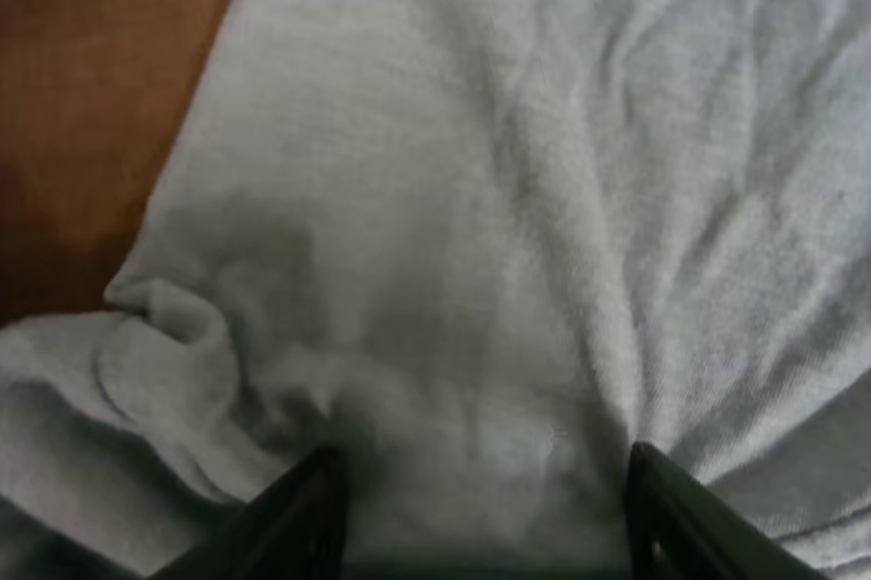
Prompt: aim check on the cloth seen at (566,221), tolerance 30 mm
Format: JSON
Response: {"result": false}

